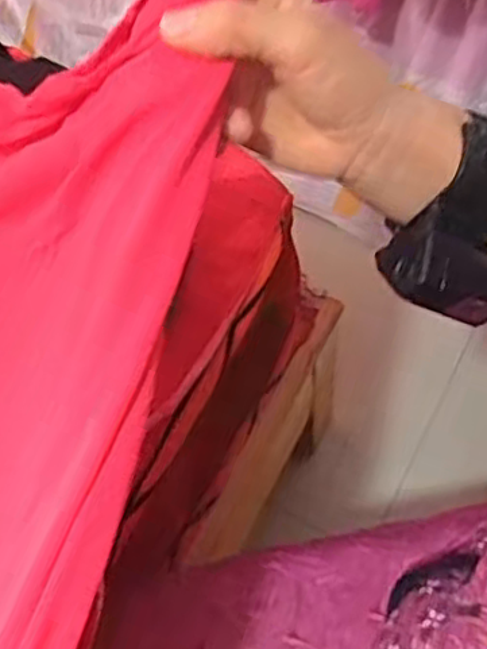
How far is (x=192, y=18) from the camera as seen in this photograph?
31.3cm

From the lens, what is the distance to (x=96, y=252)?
0.366 metres

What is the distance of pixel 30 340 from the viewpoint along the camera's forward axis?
0.395 metres

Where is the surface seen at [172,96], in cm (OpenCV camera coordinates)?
(-2.9, -9.3, 32.5)

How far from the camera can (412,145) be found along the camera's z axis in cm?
35.6

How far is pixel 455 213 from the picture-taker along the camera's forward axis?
0.383 m

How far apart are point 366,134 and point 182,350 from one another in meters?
0.313

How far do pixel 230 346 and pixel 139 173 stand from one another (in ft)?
1.002

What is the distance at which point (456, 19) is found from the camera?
0.847 meters

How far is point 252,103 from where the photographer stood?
368mm

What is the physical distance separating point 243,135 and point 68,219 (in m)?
0.091

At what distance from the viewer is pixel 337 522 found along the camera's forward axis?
1060 mm

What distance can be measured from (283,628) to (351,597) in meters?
0.045

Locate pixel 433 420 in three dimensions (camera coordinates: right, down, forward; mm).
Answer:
(247, 121, 1076)

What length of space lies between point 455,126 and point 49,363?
0.713 ft

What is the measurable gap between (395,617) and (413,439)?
634mm

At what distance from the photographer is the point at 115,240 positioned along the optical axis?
0.359 metres

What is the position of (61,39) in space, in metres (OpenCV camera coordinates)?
(-0.281, -0.439, 1.229)
